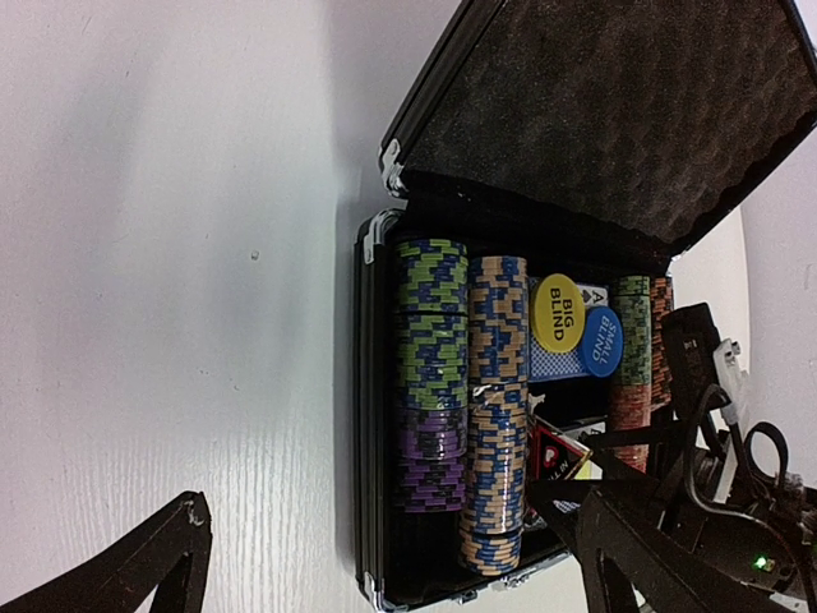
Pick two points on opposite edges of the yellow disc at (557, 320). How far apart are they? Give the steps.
Actual size ≈ 5.0 cm
Edges: (557, 273), (557, 353)
Size in pixels = 353 - 273 = 80 px
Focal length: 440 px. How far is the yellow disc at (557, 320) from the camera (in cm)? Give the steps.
Distance = focal length × actual size / size in pixels = 440 × 5.0 / 80 = 27.5 cm
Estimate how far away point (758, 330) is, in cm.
56.9
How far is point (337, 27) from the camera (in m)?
0.24
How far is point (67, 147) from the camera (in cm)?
16.2
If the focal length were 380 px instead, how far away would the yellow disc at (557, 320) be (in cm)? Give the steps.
Distance = focal length × actual size / size in pixels = 380 × 5.0 / 80 = 23.8 cm
